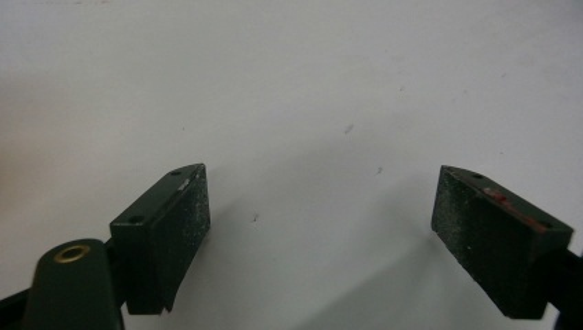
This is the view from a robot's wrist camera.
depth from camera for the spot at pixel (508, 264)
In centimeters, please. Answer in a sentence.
Looking through the camera, the spot at pixel (508, 264) is about 6.7 cm away.

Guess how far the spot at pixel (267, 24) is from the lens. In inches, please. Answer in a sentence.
The spot at pixel (267, 24) is at a depth of 6.3 in.

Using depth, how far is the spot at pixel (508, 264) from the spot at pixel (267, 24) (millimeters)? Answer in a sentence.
Measured in 3D, the distance from the spot at pixel (508, 264) to the spot at pixel (267, 24) is 150 mm.

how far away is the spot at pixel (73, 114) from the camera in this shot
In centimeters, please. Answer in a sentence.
Looking through the camera, the spot at pixel (73, 114) is about 12.6 cm away.

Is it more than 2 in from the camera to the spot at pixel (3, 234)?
yes

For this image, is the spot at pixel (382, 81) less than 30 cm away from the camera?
yes

